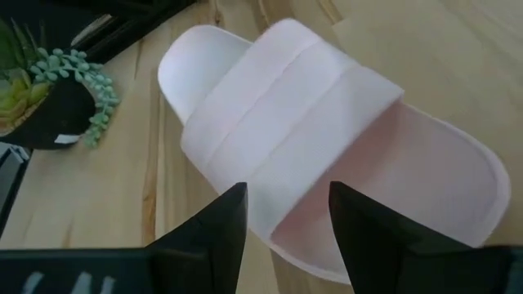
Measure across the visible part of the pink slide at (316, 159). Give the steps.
Real size: about 8.4 cm
Endpoints: (262, 239), (377, 73)
Size in the image = sqrt((377 - 262)^2 + (239 - 73)^2) = 202 px
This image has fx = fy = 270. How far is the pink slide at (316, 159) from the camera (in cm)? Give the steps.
Distance = focal length * real size / size in the image = 270 * 8.4 / 202 = 11.2 cm
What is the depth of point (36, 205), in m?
0.291
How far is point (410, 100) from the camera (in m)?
0.153
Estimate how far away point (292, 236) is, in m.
0.123
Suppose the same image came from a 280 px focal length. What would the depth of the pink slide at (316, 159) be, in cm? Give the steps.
Distance = focal length * real size / size in the image = 280 * 8.4 / 202 = 11.6 cm
